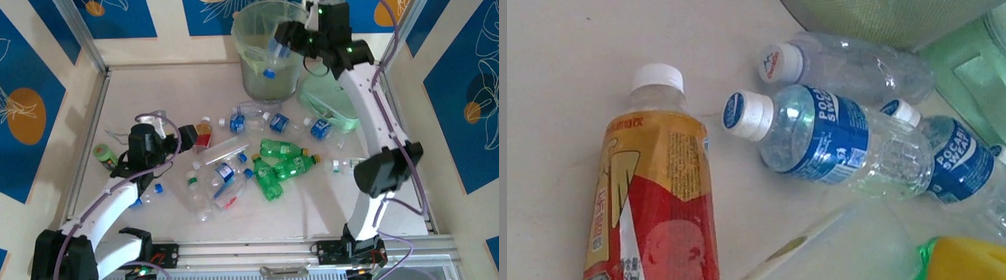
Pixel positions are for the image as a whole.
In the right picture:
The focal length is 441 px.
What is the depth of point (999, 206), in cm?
35.5
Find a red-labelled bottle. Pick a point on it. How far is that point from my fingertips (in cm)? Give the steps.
Where the fingertips would meet: pixel (708, 262), depth ≈ 9.4 cm
Red-labelled bottle: pixel (657, 212), depth ≈ 19.5 cm
Ahead = object depth - fingertip depth = 19.5 - 9.4 = 10.1 cm
Right of the fingertips ≈ -2.1 cm
Down from the fingertips ≈ 1.6 cm
Straight-line distance = √(ahead² + right² + down²) = √(10.1² + (-2.1)² + 1.6²) = 10.4 cm
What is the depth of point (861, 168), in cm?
29.2
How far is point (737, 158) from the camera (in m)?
0.31
